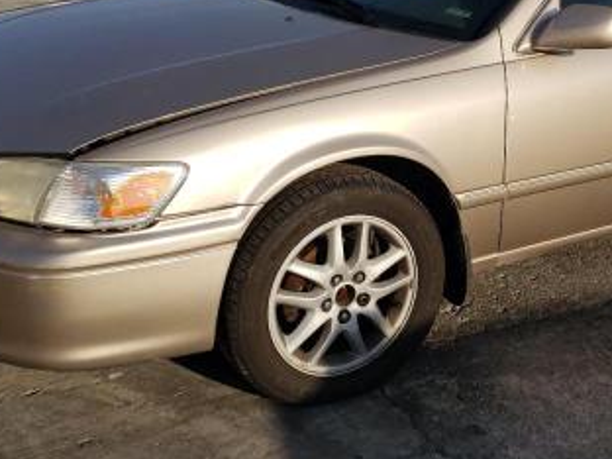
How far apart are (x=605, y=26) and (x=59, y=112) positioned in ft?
5.47

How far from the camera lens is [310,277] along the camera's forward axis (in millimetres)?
2935

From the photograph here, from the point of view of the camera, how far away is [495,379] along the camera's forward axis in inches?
126

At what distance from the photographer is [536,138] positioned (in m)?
3.19

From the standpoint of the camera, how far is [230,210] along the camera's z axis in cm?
273

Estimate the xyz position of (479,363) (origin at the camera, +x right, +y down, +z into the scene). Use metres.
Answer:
(0.58, 0.45, 3.29)

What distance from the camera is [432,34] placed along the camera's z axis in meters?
3.21

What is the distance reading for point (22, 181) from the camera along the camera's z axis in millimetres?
2708

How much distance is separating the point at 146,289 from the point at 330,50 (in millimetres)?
966

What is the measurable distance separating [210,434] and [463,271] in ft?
3.14

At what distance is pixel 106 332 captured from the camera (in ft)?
8.90

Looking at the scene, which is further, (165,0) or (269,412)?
(165,0)

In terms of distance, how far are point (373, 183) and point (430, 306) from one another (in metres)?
0.49

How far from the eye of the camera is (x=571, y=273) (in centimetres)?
399

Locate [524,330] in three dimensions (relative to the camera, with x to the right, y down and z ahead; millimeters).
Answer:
(785, 364, 3514)

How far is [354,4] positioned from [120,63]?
894 mm

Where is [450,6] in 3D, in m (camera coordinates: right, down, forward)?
(0.50, -0.77, 3.34)

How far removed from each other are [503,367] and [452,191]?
0.63 metres

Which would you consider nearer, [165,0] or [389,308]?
[389,308]

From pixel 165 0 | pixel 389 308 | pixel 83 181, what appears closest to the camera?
pixel 83 181

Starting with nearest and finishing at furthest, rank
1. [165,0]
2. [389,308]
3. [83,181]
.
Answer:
[83,181] < [389,308] < [165,0]

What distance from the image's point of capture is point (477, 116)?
3059mm
